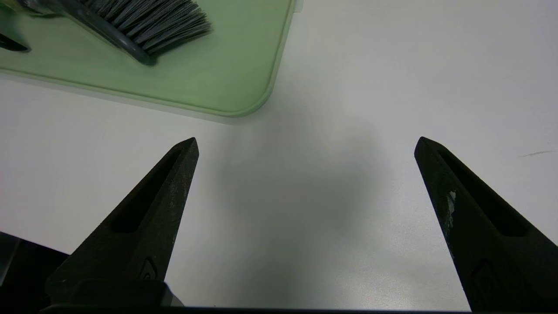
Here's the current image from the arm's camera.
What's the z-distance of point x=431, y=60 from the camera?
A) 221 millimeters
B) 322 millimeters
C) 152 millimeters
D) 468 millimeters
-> A) 221 millimeters
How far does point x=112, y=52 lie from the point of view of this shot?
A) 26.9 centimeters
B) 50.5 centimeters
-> A) 26.9 centimeters
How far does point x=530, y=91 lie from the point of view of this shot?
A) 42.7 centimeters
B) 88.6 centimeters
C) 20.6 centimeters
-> C) 20.6 centimeters
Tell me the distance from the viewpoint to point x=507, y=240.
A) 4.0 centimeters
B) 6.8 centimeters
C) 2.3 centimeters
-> B) 6.8 centimeters
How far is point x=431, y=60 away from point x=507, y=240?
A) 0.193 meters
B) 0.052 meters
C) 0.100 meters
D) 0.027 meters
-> A) 0.193 meters
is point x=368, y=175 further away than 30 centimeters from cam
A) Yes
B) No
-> B) No
